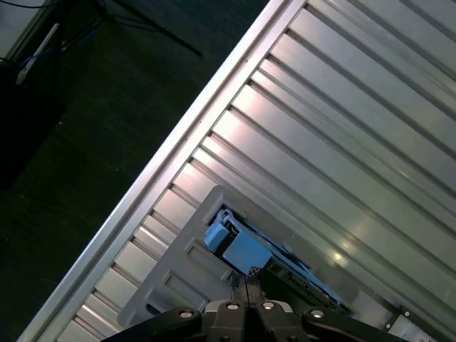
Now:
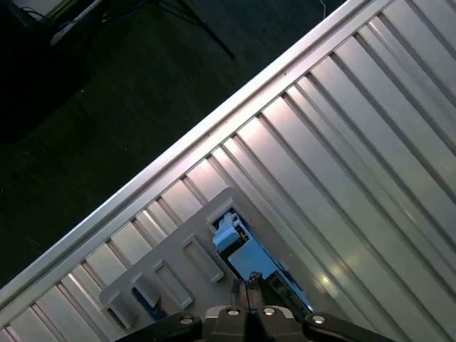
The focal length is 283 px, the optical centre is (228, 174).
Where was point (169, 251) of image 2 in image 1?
[174, 260]
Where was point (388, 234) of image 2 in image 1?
[383, 194]
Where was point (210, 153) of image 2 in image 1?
[191, 156]
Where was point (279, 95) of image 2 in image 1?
[245, 83]
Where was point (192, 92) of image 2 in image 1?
[169, 99]
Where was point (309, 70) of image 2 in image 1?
[269, 52]
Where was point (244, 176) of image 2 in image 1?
[230, 171]
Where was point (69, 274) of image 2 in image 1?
[83, 306]
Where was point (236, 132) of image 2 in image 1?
[211, 129]
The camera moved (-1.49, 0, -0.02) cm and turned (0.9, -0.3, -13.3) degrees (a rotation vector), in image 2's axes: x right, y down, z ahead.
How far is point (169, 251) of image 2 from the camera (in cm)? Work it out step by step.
Same point in image 1: (174, 260)
Lens distortion: small
Corrected for the turn = (174, 260) rotated by (-0.9, 0.3, 13.3) degrees = (156, 250)
Shift in x = 156 - 169 = -13 px
Pixels from centre = 156 - 228 = -72 px
Depth = (focal length * move right - pixels from centre * move ahead) / shift = (283 * (-1.49) - (-72) * (-0.02)) / (-13) = (-421.67 - 1.44) / (-13) = -423.11 / (-13) = 32.5 cm
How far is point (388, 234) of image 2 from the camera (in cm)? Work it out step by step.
Same point in image 1: (383, 194)
Lens distortion: small
Corrected for the turn = (383, 194) rotated by (-0.9, 0.3, 13.3) degrees = (376, 234)
Shift in x = 376 - 388 = -12 px
Pixels from centre = 376 - 228 = 148 px
Depth = (focal length * move right - pixels from centre * move ahead) / shift = (283 * (-1.49) - 148 * (-0.02)) / (-12) = (-421.67 - (-2.96)) / (-12) = -418.71 / (-12) = 34.9 cm
